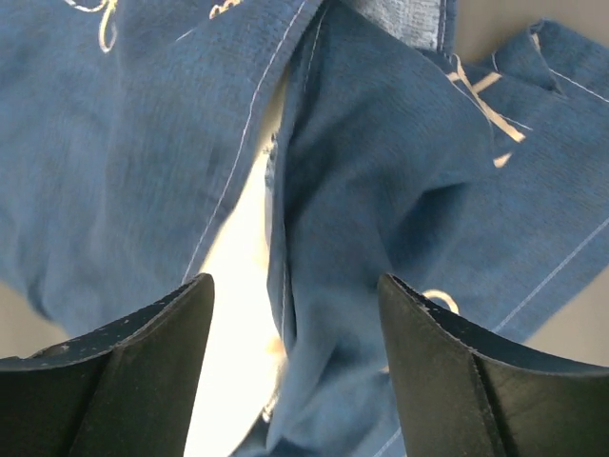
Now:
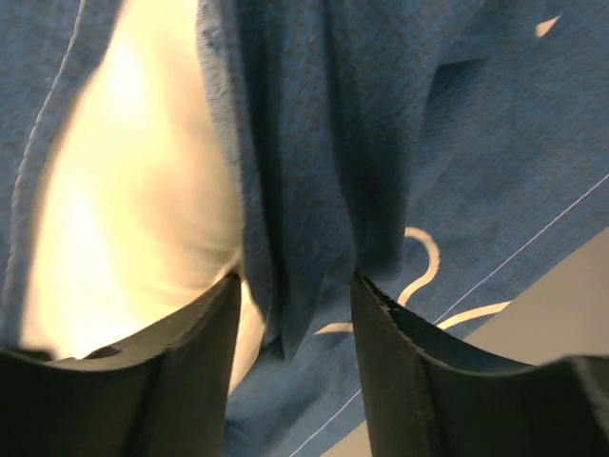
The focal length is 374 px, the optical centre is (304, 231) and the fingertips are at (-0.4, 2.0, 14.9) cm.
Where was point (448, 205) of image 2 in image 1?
[461, 273]
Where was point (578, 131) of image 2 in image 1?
[550, 217]
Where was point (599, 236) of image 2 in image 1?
[584, 292]
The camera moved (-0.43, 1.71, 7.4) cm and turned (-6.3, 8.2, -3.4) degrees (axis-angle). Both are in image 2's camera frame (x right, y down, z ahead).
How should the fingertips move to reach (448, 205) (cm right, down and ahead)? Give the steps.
In image 1: (461, 273)
Lens distortion: small
With the camera's turn undone = (461, 273) rotated by (6.3, -8.2, 3.4) degrees = (399, 238)
Disparity in x = 399 − 448 = -49 px
Pixels from centre = 399 − 304 = 95 px
Depth = (focal length × move right − pixels from centre × move ahead) / disparity = (374 × (-0.43) − 95 × 7.4) / (-49) = (-160.82 − 703) / (-49) = -863.82 / (-49) = 17.6 cm
Right of the camera = (x − centre x) × depth / focal length = (448 − 304) × 17.6 / 374 = 6.8 cm
Down from the camera = (y − centre y) × depth / focal length = (205 − 231) × 17.6 / 374 = -1.2 cm
From the fingertips = (right, down, depth) − fingertips = (6.8, -1.2, 17.6) − (-0.4, 2.0, 14.9) = (7.2, -3.2, 2.7) cm
Would closing now pinch that exact spot? no
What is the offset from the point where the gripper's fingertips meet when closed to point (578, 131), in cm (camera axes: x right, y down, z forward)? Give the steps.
In image 1: (550, 217)
Lens distortion: small
With the camera's turn undone = (550, 217) rotated by (6.3, -8.2, 3.4) degrees = (483, 190)
Disparity in x = 483 − 578 = -95 px
Pixels from centre = 483 − 304 = 179 px
Depth = (focal length × move right − pixels from centre × move ahead) / disparity = (374 × (-0.43) − 179 × 7.4) / (-95) = (-160.82 − 1324.6) / (-95) = -1485.42 / (-95) = 15.6 cm
Right of the camera ≈ 11.6 cm
Down from the camera ≈ -4.2 cm
From the fingertips = (right, down, depth) − fingertips = (11.6, -4.2, 15.6) − (-0.4, 2.0, 14.9) = (12.0, -6.2, 0.7) cm
Would closing now pinch that exact spot? no
